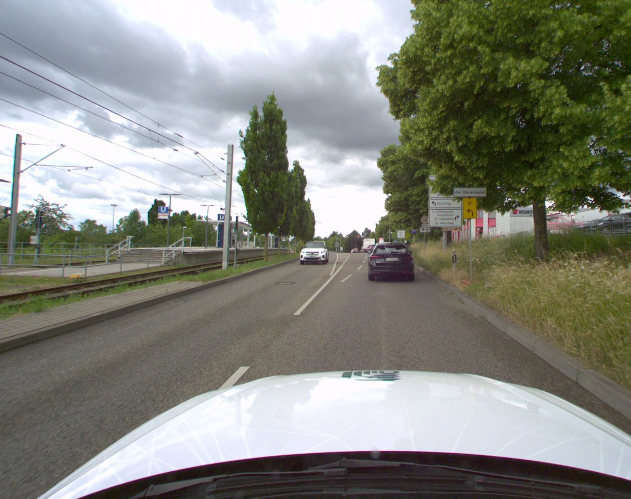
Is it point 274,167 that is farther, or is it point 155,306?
point 274,167

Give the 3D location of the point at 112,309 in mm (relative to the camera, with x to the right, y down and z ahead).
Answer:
(-4086, 1202, 7979)

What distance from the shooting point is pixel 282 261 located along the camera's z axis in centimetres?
2583

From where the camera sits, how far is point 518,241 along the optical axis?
13088mm

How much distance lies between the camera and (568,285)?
455cm

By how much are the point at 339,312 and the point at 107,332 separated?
162 inches

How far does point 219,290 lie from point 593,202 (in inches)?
416

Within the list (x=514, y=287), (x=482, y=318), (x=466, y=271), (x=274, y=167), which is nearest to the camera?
(x=514, y=287)

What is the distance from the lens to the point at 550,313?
15.4 ft

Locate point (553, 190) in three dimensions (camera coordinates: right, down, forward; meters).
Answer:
(5.50, -1.34, 7.40)

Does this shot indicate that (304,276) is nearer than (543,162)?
No

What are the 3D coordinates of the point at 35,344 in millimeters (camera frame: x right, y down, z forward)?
(-4213, 1420, 6160)

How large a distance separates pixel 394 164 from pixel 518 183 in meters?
17.4

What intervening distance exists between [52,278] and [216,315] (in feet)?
42.9

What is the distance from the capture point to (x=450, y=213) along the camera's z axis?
66.7 feet

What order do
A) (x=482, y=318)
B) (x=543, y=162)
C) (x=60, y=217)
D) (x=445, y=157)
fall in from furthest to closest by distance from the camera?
(x=60, y=217), (x=445, y=157), (x=543, y=162), (x=482, y=318)

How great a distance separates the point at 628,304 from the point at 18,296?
1554 centimetres

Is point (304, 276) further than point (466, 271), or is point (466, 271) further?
point (304, 276)

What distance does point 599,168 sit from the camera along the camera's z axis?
6.25 m

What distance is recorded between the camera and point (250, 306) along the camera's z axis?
28.3 feet

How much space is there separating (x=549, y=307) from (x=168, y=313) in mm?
7355

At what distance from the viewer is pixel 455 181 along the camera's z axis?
39.2 ft

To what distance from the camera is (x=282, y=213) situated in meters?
26.7
